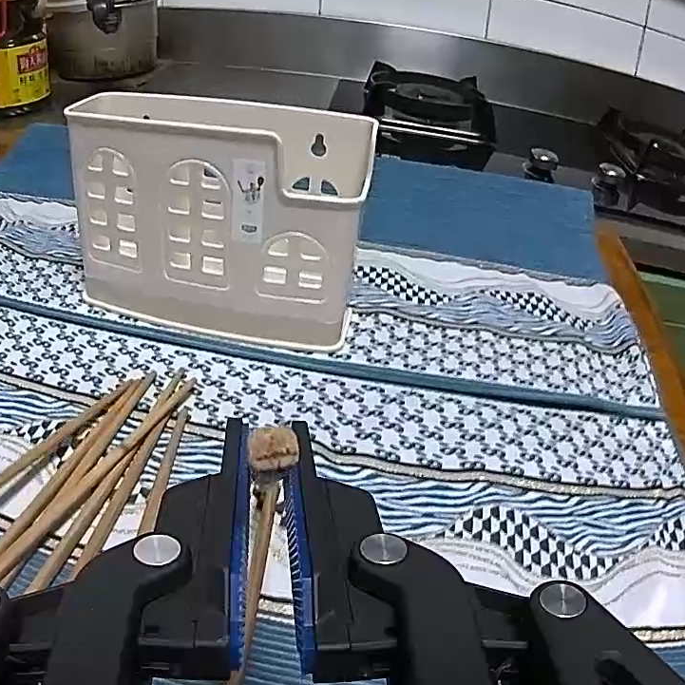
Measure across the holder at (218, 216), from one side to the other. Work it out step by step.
True size ≈ 15.5 cm
Opposite edges: (198, 331), (224, 100)
Size in the image = √((224 − 198)² + (331 − 100)²) = 232 px
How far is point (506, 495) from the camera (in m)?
0.289
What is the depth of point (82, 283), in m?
0.441
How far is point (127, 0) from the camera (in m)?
0.906
